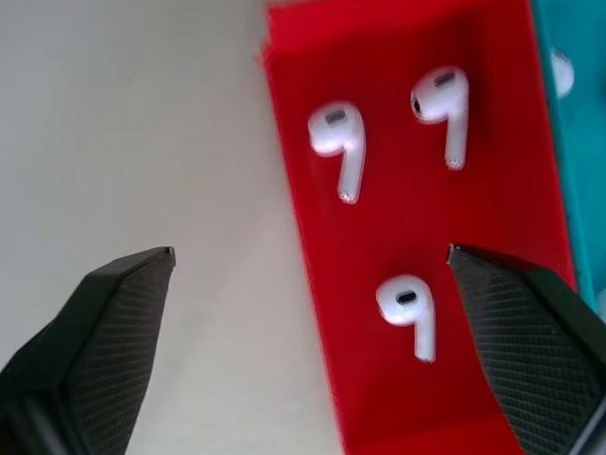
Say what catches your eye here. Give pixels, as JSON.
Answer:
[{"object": "red tray", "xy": [299, 236]}]

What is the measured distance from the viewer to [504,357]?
0.263ft

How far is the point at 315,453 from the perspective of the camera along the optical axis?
191 millimetres

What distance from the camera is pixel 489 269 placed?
0.281 ft

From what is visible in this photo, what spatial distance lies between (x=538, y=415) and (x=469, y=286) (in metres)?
0.03

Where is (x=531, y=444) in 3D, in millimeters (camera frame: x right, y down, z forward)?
(39, 37, 70)

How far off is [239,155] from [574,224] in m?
0.14

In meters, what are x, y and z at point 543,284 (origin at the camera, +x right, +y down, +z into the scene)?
(0.042, 0.010, 0.073)

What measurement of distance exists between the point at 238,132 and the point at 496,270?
13.9 centimetres

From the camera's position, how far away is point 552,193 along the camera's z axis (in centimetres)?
15.1

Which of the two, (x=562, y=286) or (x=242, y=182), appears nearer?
(x=562, y=286)

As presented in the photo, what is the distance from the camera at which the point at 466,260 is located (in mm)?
97

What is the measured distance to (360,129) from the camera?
0.597ft

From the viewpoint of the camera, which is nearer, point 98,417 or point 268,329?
point 98,417

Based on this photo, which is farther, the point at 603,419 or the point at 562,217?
the point at 562,217

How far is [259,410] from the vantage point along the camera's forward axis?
0.629 feet

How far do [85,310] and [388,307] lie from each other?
0.14m

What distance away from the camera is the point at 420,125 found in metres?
0.19
